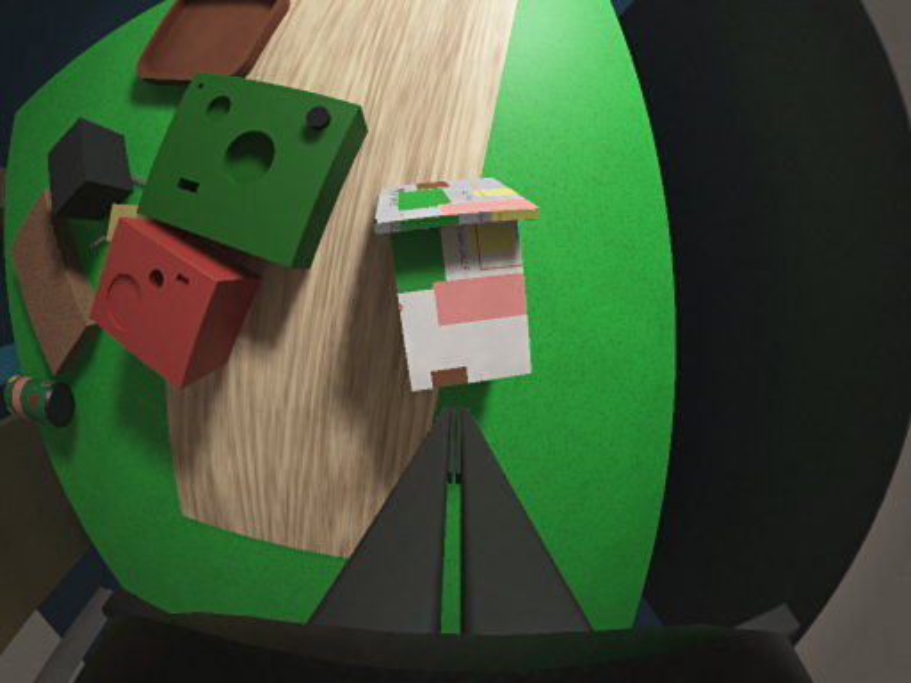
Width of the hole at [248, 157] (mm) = 42 mm
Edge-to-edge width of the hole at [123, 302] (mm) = 42 mm
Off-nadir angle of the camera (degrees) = 13°
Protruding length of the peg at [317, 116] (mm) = 7 mm
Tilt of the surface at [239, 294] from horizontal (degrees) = 90°
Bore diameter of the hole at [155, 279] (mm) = 15 mm
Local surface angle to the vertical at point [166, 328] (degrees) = 90°
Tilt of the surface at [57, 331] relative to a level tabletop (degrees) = 0°
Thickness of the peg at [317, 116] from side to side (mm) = 16 mm
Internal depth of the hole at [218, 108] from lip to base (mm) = 7 mm
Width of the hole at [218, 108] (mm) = 23 mm
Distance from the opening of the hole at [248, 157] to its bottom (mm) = 14 mm
